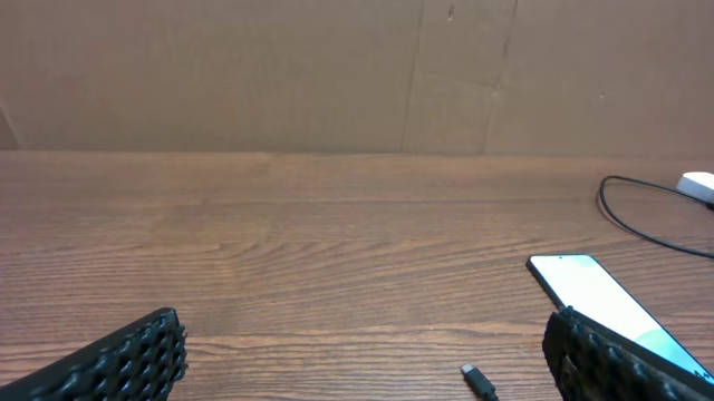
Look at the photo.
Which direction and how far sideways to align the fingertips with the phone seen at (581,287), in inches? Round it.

9 in right

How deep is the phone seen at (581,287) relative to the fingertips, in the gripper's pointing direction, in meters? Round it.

0.20 m

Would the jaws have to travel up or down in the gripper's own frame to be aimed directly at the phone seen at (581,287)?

down

